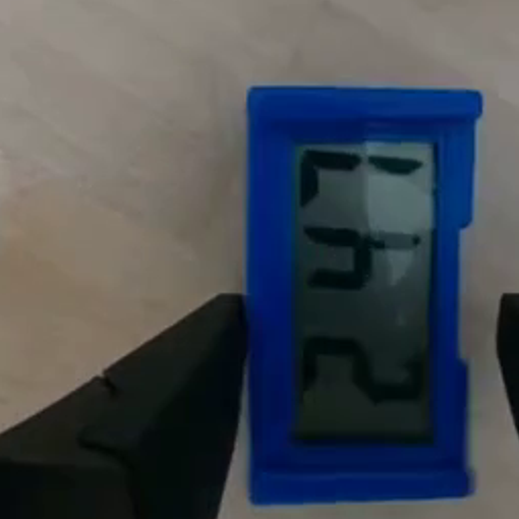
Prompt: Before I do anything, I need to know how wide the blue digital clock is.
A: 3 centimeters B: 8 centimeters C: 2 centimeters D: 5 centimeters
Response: A

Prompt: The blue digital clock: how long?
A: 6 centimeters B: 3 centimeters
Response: A

